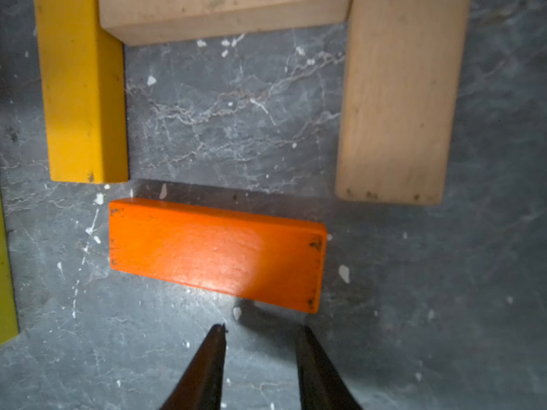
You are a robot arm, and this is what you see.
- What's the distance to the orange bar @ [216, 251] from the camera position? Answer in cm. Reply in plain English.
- 8.5 centimeters from the camera.
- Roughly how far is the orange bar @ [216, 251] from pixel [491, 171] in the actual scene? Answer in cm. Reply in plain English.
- About 9.7 centimeters, straight-line.
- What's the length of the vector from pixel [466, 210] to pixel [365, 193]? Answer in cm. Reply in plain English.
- Around 3.9 centimeters, point to point.
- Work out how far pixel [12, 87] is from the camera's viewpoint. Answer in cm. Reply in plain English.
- About 11.3 centimeters from the camera.
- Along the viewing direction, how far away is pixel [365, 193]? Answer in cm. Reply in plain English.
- Around 7.5 centimeters.
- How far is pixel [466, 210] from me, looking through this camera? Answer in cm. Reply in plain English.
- Maybe 8.3 centimeters.
